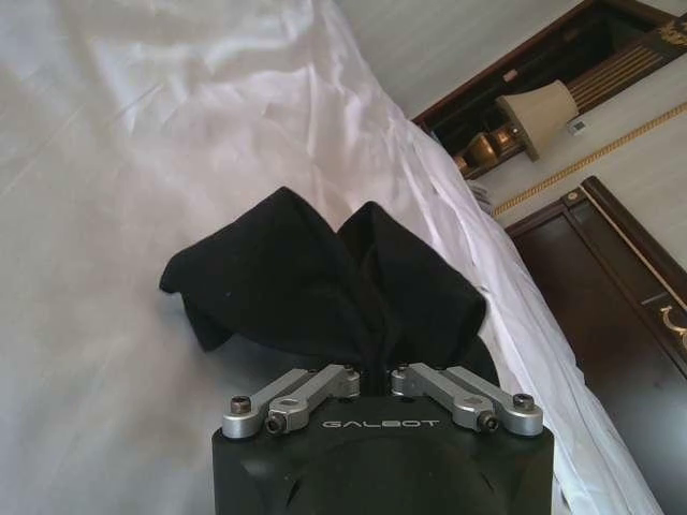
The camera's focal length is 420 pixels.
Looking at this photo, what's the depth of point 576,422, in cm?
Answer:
Approx. 79.7cm.
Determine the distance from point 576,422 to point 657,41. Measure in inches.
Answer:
Approx. 105.5in.
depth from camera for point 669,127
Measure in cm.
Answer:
Approx. 212.1cm.
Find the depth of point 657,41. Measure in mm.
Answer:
Approx. 2452mm.
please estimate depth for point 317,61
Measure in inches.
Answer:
Approx. 26.2in.
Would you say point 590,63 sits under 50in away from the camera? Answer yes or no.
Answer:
No.
